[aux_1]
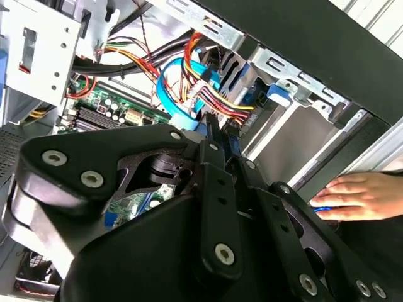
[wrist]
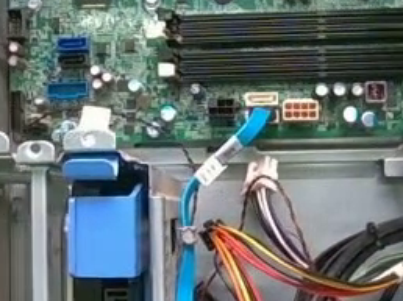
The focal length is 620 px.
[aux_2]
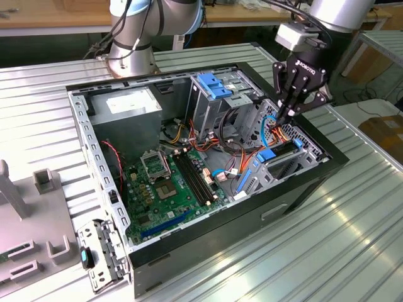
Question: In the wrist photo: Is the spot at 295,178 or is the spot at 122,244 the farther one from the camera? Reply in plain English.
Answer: That's the spot at 295,178.

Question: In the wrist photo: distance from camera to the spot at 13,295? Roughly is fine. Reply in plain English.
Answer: Its depth is about 35 centimetres.

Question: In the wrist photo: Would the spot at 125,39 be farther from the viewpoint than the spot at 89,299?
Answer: yes

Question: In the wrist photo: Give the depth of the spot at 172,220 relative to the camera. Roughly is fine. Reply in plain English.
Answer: Depth: 24 centimetres.

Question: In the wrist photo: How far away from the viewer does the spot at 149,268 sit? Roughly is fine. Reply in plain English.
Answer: Maybe 21 centimetres.

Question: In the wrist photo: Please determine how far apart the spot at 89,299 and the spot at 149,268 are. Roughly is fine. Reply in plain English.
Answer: Around 2 centimetres, point to point.

